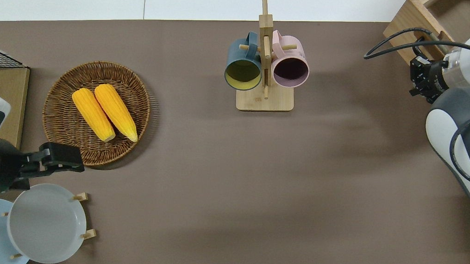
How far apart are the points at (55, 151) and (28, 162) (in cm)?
3.2
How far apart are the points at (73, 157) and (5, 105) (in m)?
0.134
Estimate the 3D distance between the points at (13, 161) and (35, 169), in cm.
4.7
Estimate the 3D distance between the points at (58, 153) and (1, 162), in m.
0.065
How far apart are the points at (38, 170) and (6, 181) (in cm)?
5.8
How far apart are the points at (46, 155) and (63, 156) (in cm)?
2.2
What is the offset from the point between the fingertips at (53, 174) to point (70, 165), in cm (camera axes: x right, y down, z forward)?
5.5, -1.8, -4.3
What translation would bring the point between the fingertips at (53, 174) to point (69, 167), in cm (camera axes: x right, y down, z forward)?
5.4, -1.5, -4.5
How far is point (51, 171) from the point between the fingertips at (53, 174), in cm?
7.8
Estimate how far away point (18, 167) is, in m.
0.404
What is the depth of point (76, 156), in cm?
47.4
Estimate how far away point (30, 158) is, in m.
0.427
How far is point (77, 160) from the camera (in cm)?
46.8
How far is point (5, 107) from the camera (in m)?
0.354
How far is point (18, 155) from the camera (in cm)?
40.7
